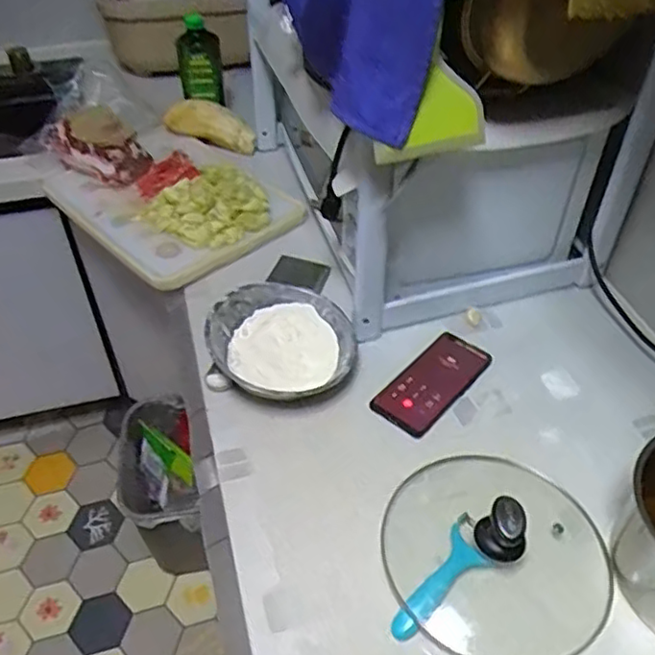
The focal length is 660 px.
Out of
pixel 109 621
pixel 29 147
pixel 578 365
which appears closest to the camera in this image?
pixel 578 365

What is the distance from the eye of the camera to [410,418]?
2.578 ft

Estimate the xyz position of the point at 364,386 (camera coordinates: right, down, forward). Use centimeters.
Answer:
(4.6, 7.3, 81.7)

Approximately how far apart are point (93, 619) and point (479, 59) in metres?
1.266

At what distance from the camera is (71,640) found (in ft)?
4.325

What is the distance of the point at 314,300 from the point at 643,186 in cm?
45.5

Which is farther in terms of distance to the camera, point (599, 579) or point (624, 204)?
point (624, 204)

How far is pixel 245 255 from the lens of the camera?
101.0 cm

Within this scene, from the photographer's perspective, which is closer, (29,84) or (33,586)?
(29,84)

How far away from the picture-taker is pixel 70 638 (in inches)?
51.82

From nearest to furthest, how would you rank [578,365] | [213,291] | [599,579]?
[599,579], [578,365], [213,291]

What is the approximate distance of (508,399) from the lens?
2.670ft

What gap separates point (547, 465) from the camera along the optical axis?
0.763 metres

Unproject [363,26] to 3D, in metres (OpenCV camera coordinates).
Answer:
(0.033, -0.273, 0.601)

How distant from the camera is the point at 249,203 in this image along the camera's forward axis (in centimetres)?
104.6

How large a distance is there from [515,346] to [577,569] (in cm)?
30.5

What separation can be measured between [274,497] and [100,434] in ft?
3.398

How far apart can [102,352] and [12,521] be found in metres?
0.422

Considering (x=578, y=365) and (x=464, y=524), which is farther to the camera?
(x=578, y=365)

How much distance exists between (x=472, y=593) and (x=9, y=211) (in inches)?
38.87

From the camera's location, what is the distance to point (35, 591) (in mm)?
1394

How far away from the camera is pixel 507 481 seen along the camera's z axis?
2.338ft

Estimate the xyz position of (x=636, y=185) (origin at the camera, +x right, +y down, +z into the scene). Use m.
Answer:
(0.403, -0.185, 0.864)
